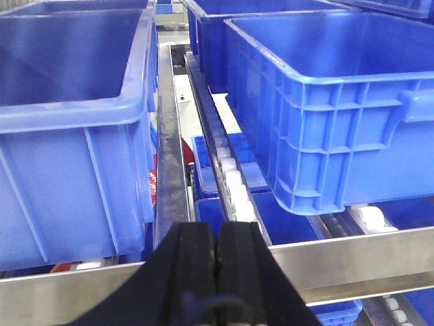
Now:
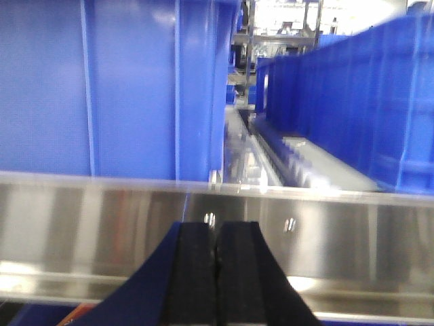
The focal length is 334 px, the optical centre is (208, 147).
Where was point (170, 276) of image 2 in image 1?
on the gripper
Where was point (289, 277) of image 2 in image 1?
hidden
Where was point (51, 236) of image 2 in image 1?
[59, 311]
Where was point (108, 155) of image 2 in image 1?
[89, 237]
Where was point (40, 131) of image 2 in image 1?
[27, 232]
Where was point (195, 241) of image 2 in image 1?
on the gripper
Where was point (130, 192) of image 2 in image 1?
[115, 277]
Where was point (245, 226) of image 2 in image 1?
on the gripper
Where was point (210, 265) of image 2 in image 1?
on the gripper
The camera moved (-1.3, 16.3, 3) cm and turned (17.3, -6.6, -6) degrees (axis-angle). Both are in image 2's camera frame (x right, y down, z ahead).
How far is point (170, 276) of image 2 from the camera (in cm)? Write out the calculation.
In image 1: it moves with the camera, so can't triangulate
Depth ≈ 8.1 cm
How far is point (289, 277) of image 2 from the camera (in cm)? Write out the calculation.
In image 1: hidden, so can't triangulate
Depth ≈ 26.8 cm
